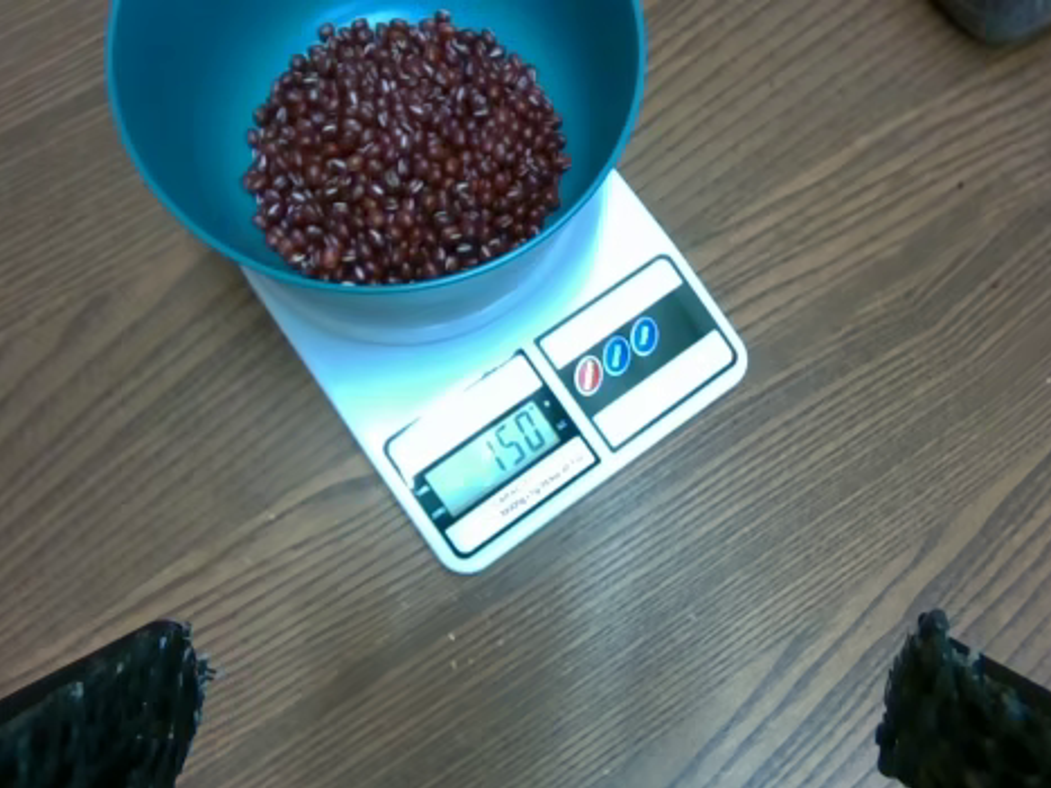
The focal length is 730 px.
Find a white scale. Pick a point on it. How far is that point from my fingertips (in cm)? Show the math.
Where the fingertips would meet: at (549, 665), depth ≈ 9.5 cm
White scale: at (500, 415), depth ≈ 29.4 cm
Forward = object depth - fingertip depth = 29.4 - 9.5 = 19.9 cm
Right of the fingertips ≈ -2.2 cm
Down from the fingertips ≈ -3.0 cm
Total distance = √(forward² + right² + down²) = √(19.9² + (-2.2)² + (-3.0)²) = 20.2 cm
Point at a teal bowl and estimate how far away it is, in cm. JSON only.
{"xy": [201, 52], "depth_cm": 26.0}
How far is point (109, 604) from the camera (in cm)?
29.0
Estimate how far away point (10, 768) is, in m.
0.065
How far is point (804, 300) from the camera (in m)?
0.331
